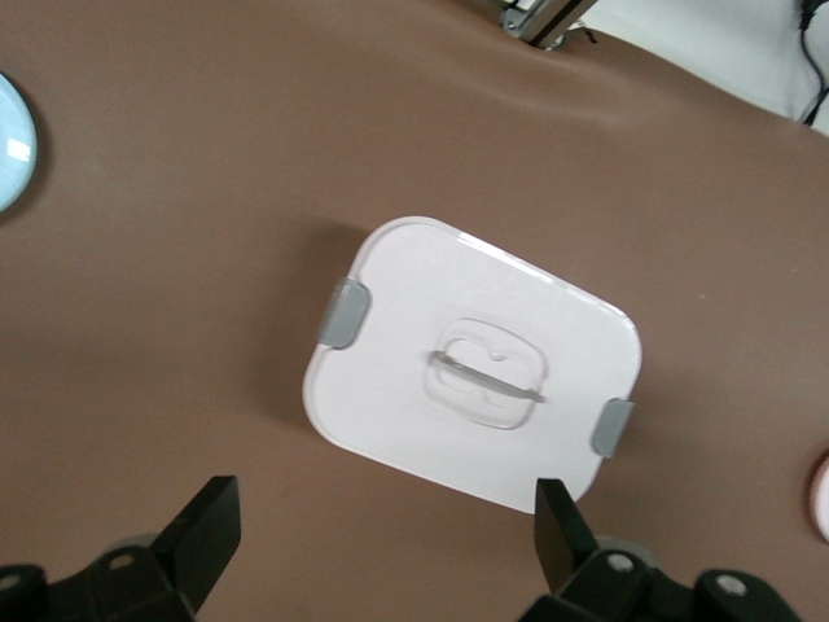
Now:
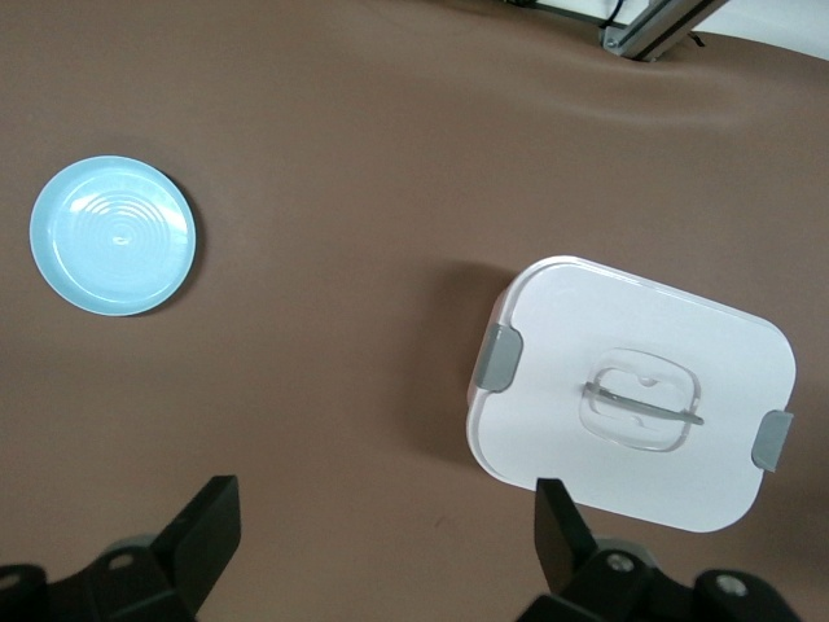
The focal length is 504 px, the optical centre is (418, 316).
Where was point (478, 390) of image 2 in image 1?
[319, 346]
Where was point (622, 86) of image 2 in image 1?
[517, 69]
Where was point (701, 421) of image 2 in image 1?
[546, 402]
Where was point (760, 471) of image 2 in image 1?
[598, 457]
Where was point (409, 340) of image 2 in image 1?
[272, 297]
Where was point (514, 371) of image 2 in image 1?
[359, 329]
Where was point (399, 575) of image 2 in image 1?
hidden
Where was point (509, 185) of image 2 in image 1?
[394, 151]
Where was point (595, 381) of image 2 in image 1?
[443, 350]
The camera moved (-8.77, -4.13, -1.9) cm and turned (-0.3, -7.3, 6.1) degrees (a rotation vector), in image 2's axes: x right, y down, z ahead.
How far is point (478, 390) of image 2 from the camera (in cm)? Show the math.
Match in image 1: (319, 346)
Lens distortion: small
Without the rotation = (319, 346) rotated by (0.3, 7.3, -6.1) degrees = (388, 350)
Parallax in x = 388 − 478 = -90 px
Pixels from centre = 388 − 418 = -30 px
Depth = (focal length × move right − pixels from centre × move ahead) / parallax = (504 × (-8.77) − (-30) × (-1.9)) / (-90) = (-4420.08 − 57) / (-90) = -4477.08 / (-90) = 49.7 cm
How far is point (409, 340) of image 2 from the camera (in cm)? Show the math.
Match in image 1: (272, 297)
Lens distortion: small
Without the rotation = (272, 297) rotated by (0.3, 7.3, -6.1) degrees = (338, 307)
Parallax in x = 338 − 409 = -71 px
Pixels from centre = 338 − 418 = -80 px
Depth = (focal length × move right − pixels from centre × move ahead) / parallax = (504 × (-8.77) − (-80) × (-1.9)) / (-71) = (-4420.08 − 152) / (-71) = -4572.08 / (-71) = 64.4 cm
